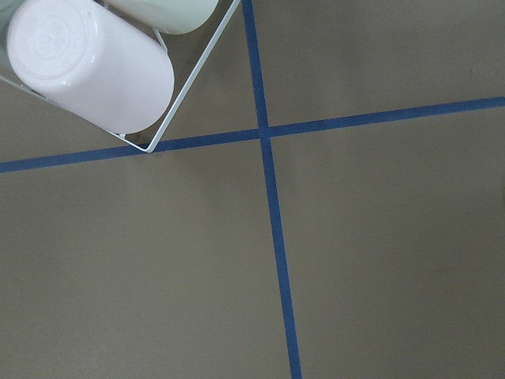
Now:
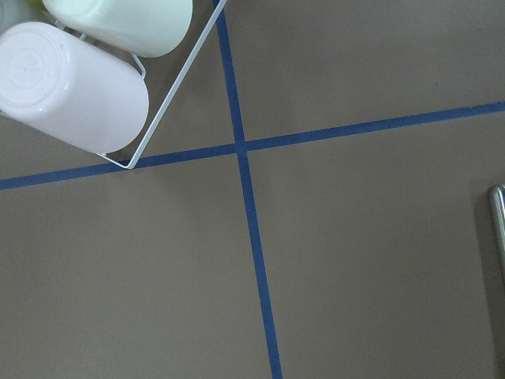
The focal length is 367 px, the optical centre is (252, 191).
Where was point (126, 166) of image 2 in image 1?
[145, 149]
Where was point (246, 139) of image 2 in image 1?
[270, 124]
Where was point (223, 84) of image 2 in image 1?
[247, 67]
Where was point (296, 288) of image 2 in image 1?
[317, 280]
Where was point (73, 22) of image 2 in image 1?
out of view
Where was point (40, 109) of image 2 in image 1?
[65, 81]
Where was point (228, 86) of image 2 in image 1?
[252, 68]
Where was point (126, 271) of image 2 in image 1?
[143, 257]
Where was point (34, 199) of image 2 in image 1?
[50, 181]
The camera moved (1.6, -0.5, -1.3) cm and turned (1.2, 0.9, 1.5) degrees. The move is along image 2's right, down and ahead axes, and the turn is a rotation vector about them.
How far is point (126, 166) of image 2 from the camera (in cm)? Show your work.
In image 1: (145, 149)
Lens distortion: small
Corrected for the turn = (145, 149) rotated by (-1.2, -0.9, -1.5) degrees = (138, 159)
Disparity in x = 138 - 126 = 12 px
Pixels from centre = 138 - 252 = -114 px
Depth = (focal length × move right - pixels from centre × move ahead) / disparity = (367 × 1.6 - (-114) × (-1.3)) / 12 = (587.2 - 148.2) / 12 = 439 / 12 = 36.6 cm
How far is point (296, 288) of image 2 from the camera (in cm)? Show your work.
In image 1: (317, 280)
Lens distortion: small
Corrected for the turn = (317, 280) rotated by (-1.2, -0.9, -1.5) degrees = (314, 286)
Disparity in x = 314 - 296 = 18 px
Pixels from centre = 314 - 252 = 62 px
Depth = (focal length × move right - pixels from centre × move ahead) / disparity = (367 × 1.6 - 62 × (-1.3)) / 18 = (587.2 - (-80.6)) / 18 = 667.8 / 18 = 37.1 cm
